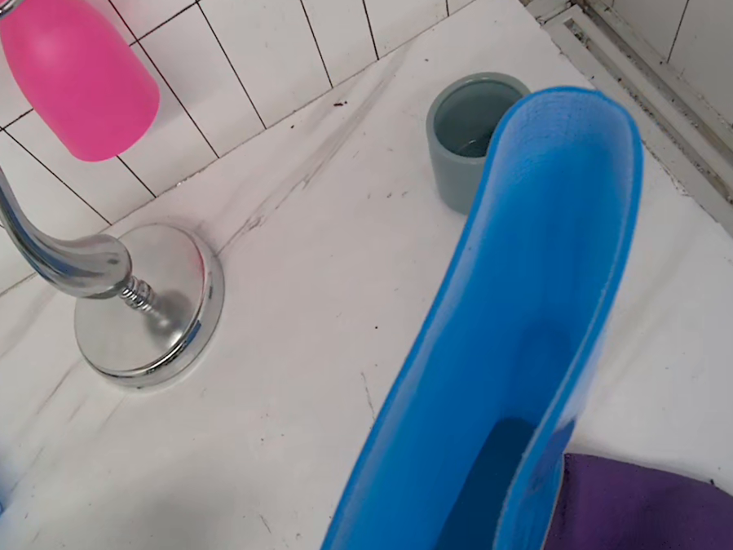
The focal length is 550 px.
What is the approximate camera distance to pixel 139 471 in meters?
0.44

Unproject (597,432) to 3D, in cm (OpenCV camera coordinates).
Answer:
(15.1, 9.8, 37.0)

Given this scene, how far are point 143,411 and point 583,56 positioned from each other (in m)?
0.49

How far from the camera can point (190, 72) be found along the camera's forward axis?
488 millimetres

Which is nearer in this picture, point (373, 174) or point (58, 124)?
point (58, 124)

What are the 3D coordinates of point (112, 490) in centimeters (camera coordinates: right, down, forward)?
(-21.7, 17.0, 43.6)

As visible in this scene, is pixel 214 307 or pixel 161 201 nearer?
pixel 214 307

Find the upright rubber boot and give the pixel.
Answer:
(496,308)

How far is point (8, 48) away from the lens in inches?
13.80

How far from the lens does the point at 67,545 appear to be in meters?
0.42

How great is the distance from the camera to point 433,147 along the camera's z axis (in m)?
0.41

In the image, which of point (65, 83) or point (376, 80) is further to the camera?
point (376, 80)

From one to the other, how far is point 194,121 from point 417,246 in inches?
9.63

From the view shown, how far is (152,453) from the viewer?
441 millimetres

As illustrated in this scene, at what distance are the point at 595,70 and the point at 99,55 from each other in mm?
410

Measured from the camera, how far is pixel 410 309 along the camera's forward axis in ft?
1.44

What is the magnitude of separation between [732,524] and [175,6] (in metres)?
0.50

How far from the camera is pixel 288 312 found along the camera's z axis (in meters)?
0.47
